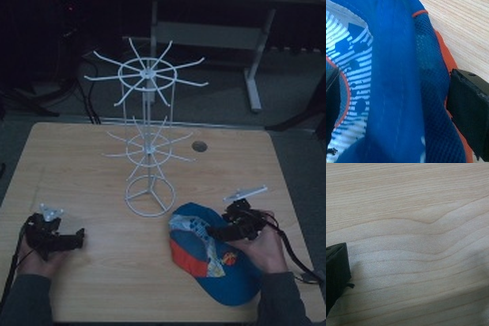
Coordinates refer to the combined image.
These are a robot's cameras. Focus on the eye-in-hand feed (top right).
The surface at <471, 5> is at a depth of 7.9 in.
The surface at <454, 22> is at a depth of 7.7 in.
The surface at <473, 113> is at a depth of 3.4 in.
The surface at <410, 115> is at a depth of 2.9 in.
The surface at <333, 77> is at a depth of 3.4 in.
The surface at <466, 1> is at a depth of 8.0 in.
